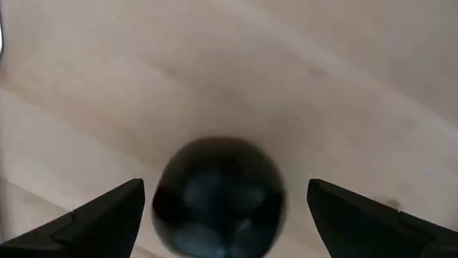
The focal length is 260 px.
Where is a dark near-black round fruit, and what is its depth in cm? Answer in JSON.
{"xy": [219, 200], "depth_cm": 9.6}
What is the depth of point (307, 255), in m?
0.149
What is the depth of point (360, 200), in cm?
8.4
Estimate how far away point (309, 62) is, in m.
0.127
